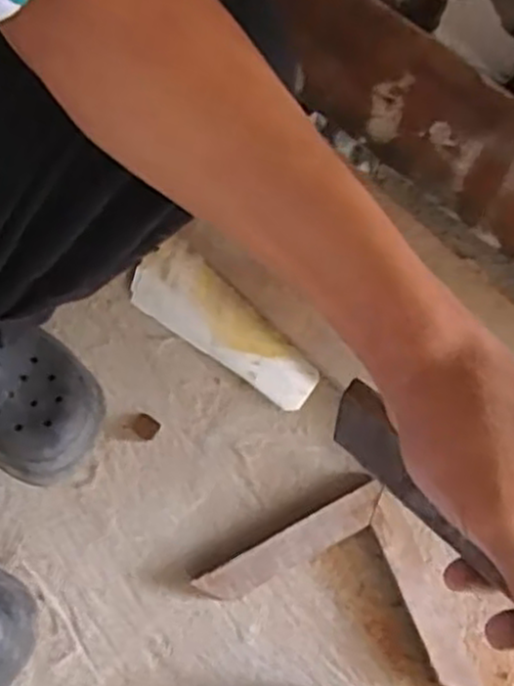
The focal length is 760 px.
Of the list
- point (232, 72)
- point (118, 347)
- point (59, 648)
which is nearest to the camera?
point (232, 72)

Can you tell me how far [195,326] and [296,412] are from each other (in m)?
0.13

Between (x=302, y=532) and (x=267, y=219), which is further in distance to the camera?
(x=302, y=532)

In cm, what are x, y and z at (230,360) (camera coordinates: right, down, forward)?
(-2.6, 1.7, 72.1)

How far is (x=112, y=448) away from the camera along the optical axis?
0.70 meters

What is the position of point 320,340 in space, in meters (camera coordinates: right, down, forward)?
(0.059, -0.003, 0.718)

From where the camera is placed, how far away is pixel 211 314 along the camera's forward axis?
731 mm

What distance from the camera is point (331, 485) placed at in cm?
69.9

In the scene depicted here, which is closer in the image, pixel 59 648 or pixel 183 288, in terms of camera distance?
pixel 59 648

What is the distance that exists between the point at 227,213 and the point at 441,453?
0.13 m

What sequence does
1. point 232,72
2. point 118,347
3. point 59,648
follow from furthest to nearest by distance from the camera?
point 118,347, point 59,648, point 232,72

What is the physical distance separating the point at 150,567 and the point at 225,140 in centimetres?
48.2

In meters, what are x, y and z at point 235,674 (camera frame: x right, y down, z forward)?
(-0.019, 0.285, 0.658)

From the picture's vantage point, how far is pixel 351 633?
0.67 m

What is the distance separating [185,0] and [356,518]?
49.0cm

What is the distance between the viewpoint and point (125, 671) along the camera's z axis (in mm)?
653

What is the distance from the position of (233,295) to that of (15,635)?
1.161 feet

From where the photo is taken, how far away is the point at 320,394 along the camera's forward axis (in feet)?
2.37

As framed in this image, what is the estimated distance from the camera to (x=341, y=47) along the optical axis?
2.437 feet

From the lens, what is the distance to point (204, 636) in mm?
666

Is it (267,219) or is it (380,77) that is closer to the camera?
(267,219)

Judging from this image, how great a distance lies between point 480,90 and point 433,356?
0.51 m

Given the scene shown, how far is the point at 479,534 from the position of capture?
0.806ft
